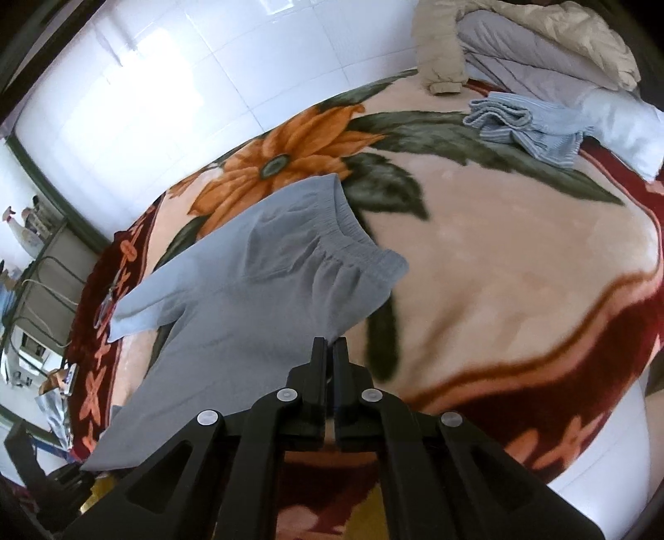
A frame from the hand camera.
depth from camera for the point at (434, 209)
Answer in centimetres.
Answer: 24.9cm
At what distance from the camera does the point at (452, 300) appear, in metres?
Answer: 0.206m
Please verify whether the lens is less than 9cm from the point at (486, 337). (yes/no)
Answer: no
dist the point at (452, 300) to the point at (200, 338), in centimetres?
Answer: 27.1cm
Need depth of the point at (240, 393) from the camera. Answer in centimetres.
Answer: 20.5cm
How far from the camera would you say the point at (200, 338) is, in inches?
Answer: 10.4in
